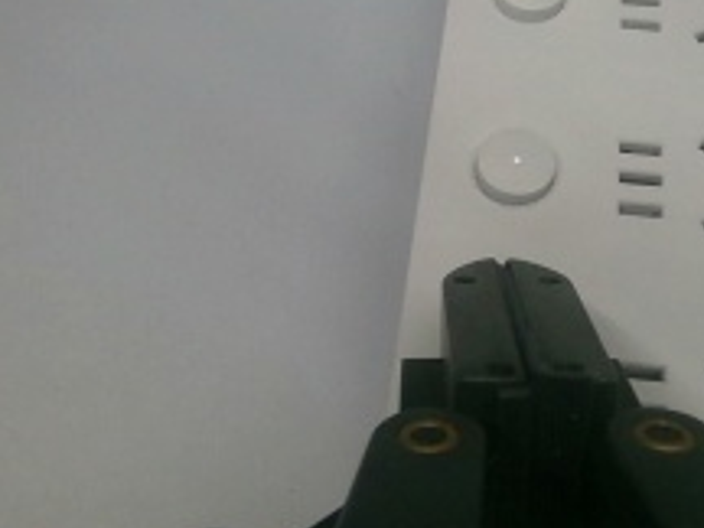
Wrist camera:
- depth of the spot at pixel x=255, y=53
Measure in meters. Tell me briefly.
- The camera is 0.189m from the spot at pixel x=255, y=53.
- I need to know: is the power strip at pixel x=598, y=99 over 0.06m from the camera?
- Yes
- Which is nearer to us in this shot, the spot at pixel x=190, y=63 or the spot at pixel x=327, y=386? Tell me briefly.
- The spot at pixel x=327, y=386 is the nearer one.
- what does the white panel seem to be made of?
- It looks like smooth plastic.
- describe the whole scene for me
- A dark two-jaw gripper reaches in from the bottom right over a white panel with round buttons and groups of dark slots. The left side is a plain, empty grey surface. The image is a bit soft and dimly lit.
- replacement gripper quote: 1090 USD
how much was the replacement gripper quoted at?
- It was quoted at 1090 USD.
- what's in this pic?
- A dark gripper with its jaws closed over a white panel that has round raised buttons and narrow slots, next to a plain grey surface.
- Depth estimate for the spot at pixel x=122, y=340, please. Measure in meters. Tell me briefly.
- Its depth is about 0.157m.
